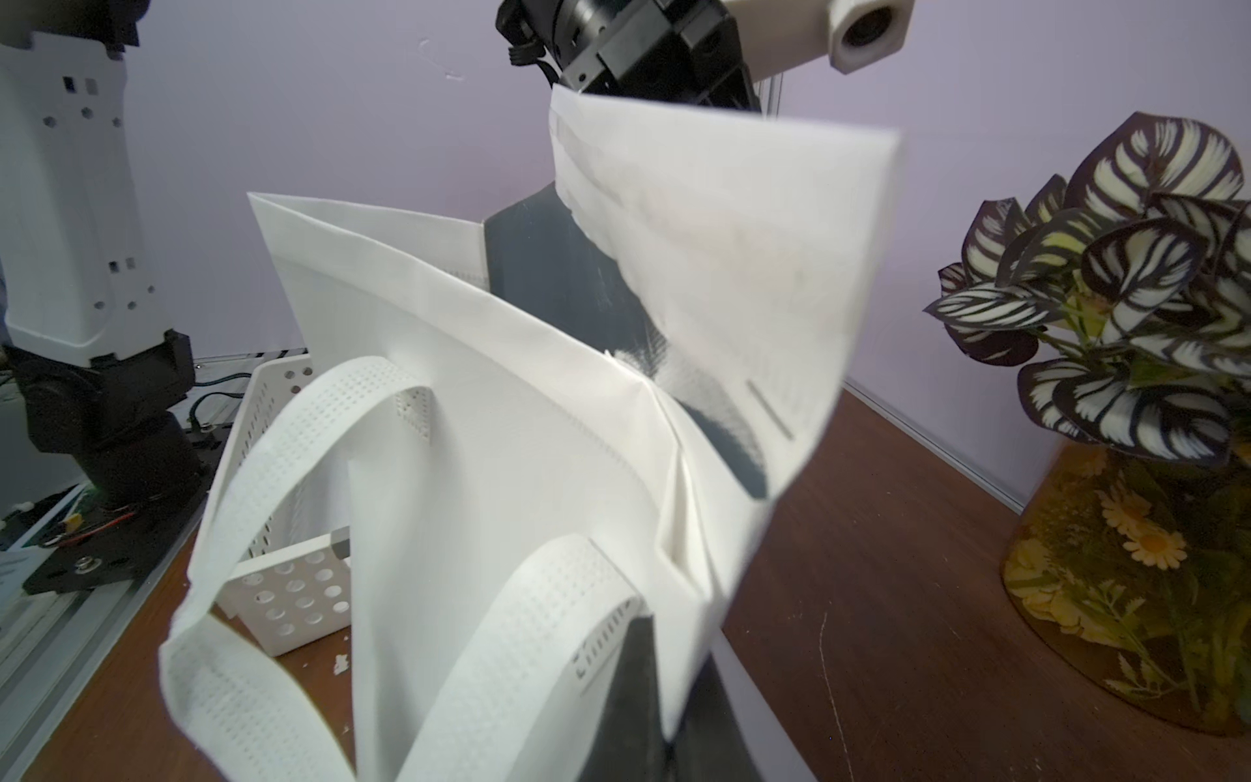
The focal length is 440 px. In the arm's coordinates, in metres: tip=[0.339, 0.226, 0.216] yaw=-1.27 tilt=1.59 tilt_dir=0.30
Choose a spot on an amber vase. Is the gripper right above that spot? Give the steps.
Amber vase: at (1127, 565)
Going straight down, the gripper lands at: (650, 644)
Error right in the picture ≈ 0.281 m
Error up in the picture ≈ 0.130 m
Picture right, in the arm's axes = (cos(yaw), sin(yaw)) = (cos(-1.27), sin(-1.27)) = (0.296, -0.955)
Picture up, in the arm's axes = (-sin(yaw), cos(yaw)) = (0.955, 0.296)
Move = error right · picture right + error up · picture up = 0.281 · (0.296, -0.955) + 0.130 · (0.955, 0.296) = (0.207, -0.230) m
New position = tip + move = (0.339, 0.226) + (0.207, -0.230) = (0.546, -0.004) m
Distance to move = √(0.207² + (-0.230)²) = 0.309 m
Lined up (within 0.02 m)? 0.309 ≥ 0.02, so no
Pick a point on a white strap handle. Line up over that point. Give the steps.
White strap handle: at (562, 582)
Going straight down, the gripper lands at: (650, 644)
Error right in the picture ≈ -0.018 m
Error up in the picture ≈ 0.002 m
Picture right, in the arm's axes = (cos(yaw), sin(yaw)) = (cos(-1.27), sin(-1.27)) = (0.296, -0.955)
Picture up, in the arm's axes = (-sin(yaw), cos(yaw)) = (0.955, 0.296)
Move = error right · picture right + error up · picture up = -0.018 · (0.296, -0.955) + 0.002 · (0.955, 0.296) = (-0.003, 0.018) m
New position = tip + move = (0.339, 0.226) + (-0.003, 0.018) = (0.336, 0.244) m
Distance to move = √((-0.003)² + 0.018²) = 0.018 m
Lined up before the move (within 0.02 m)? 0.018 < 0.02, so yes
